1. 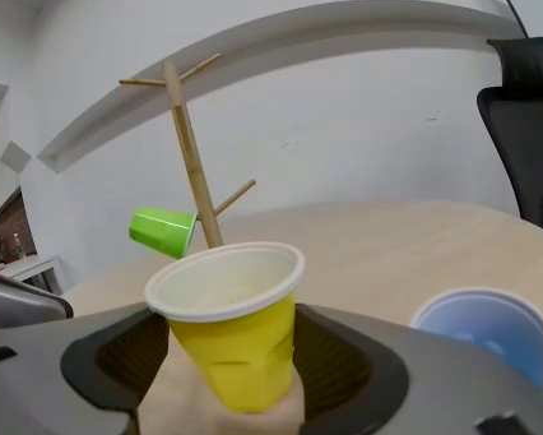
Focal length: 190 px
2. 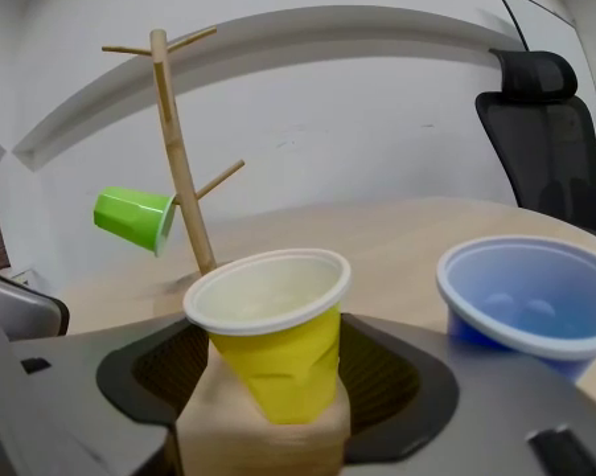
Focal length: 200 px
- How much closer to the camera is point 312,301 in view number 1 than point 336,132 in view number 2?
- 504 millimeters
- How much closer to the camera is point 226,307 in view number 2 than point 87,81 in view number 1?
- 462 millimeters
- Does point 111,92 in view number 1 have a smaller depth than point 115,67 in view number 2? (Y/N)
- N
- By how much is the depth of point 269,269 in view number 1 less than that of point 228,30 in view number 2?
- 369 millimeters
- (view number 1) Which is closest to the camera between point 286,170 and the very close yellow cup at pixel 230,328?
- the very close yellow cup at pixel 230,328
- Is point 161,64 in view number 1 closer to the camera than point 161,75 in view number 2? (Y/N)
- N
